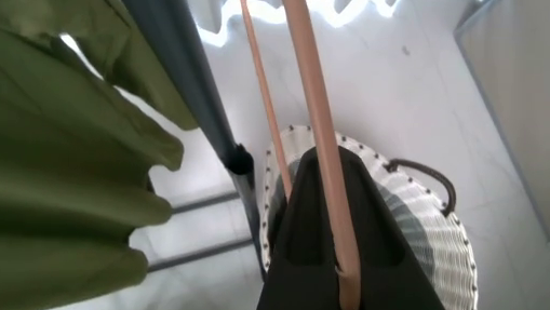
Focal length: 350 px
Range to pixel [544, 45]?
approx. 97.9 cm
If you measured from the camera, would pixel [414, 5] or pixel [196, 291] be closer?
pixel [196, 291]
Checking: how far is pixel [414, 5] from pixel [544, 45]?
approx. 50.3 cm
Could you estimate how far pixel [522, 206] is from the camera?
approx. 112.6 cm
